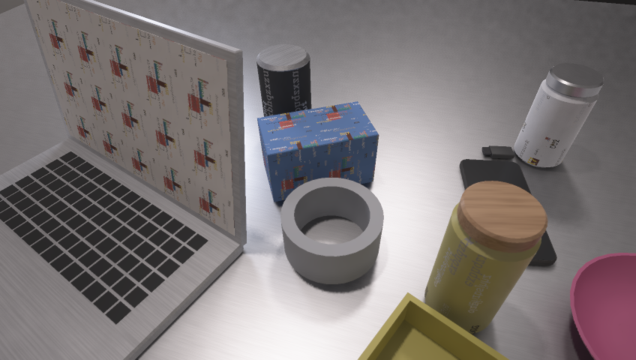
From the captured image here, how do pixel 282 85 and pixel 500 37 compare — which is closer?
pixel 282 85

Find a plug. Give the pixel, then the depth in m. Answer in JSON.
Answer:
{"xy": [499, 151], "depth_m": 0.508}

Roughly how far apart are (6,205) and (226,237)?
0.269m

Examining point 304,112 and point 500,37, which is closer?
point 304,112

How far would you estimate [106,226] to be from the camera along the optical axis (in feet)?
1.373

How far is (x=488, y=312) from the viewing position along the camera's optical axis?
0.309m

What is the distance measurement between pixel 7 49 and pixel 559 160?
100.4 cm

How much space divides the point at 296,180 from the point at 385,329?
7.80 inches

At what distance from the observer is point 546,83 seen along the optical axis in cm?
44.6

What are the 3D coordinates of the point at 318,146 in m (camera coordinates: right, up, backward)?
(0.000, 0.036, -0.417)

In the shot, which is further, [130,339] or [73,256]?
[73,256]

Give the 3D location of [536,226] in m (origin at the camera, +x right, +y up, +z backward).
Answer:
(0.145, -0.031, -0.253)

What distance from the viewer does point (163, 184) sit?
0.436 m

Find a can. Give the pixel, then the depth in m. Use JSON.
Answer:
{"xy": [284, 79], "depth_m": 0.457}

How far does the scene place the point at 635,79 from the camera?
0.648m

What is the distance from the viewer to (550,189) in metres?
0.467

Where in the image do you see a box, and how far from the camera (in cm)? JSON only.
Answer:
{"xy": [317, 147], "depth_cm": 41.8}

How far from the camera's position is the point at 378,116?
1.911 feet

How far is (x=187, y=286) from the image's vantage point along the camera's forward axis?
14.38 inches

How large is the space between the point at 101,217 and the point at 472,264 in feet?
1.267
